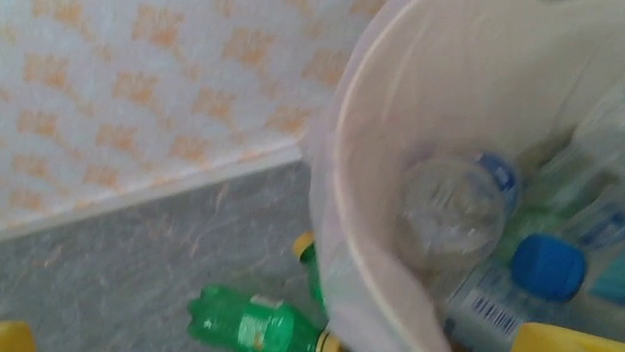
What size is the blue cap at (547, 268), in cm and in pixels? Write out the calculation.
Real span ≈ 3.0 cm
Opposite edges: (534, 295), (561, 241)
Span in pixels = √((561 - 534)² + (295 - 241)²) = 60 px
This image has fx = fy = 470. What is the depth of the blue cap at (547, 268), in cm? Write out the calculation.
Distance = focal length · real span / span in pixels = 470 · 3.0 / 60 = 23.5 cm
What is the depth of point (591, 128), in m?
0.225
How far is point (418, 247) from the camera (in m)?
0.265
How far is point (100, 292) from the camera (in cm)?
61.2
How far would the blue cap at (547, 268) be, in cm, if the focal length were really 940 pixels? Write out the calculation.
Distance = focal length · real span / span in pixels = 940 · 3.0 / 60 = 47.0 cm
